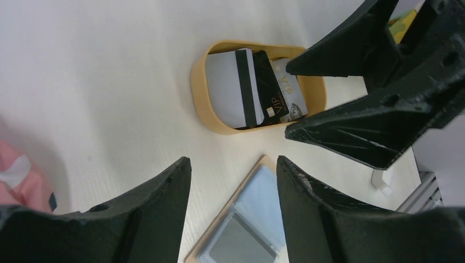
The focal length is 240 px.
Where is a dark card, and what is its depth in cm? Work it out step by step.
Pixel: (275, 108)
Endpoints: (265, 52), (276, 123)
Size in the image = √((276 - 265)² + (123 - 52)²) = 72 px
True size ≈ 9.0 cm
Depth = focal length × true size / size in the image = 240 × 9.0 / 72 = 30.0 cm
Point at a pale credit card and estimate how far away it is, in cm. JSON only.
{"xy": [288, 82], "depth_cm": 33.6}
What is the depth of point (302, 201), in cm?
8.9
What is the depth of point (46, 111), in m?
0.198
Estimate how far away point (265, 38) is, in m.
0.345
